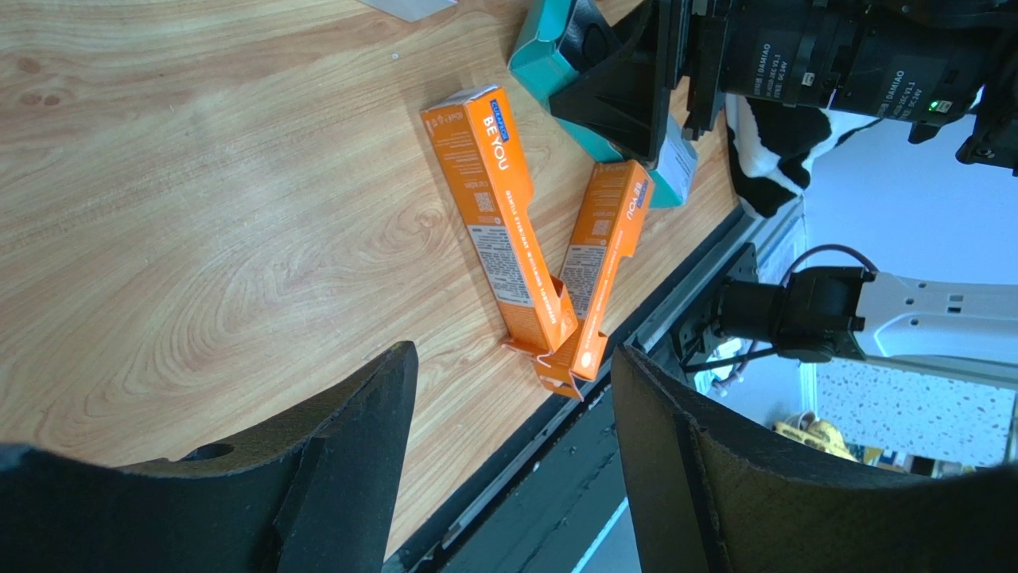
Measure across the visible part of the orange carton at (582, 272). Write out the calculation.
Physical size ≈ 3.7 cm
Endpoints: (563, 267), (612, 282)
Size in pixels = sqrt((612 - 563)^2 + (282 - 267)^2) = 51 px
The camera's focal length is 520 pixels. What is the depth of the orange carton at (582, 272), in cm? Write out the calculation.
Distance from the camera = focal length * physical size / size in pixels = 520 * 3.7 / 51 = 37.7 cm
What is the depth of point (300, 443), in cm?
7.6
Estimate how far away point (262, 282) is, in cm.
23.3
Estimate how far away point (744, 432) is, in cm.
8.5
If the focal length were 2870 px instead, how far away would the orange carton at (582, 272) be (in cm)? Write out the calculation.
Distance from the camera = focal length * physical size / size in pixels = 2870 * 3.7 / 51 = 208.2 cm
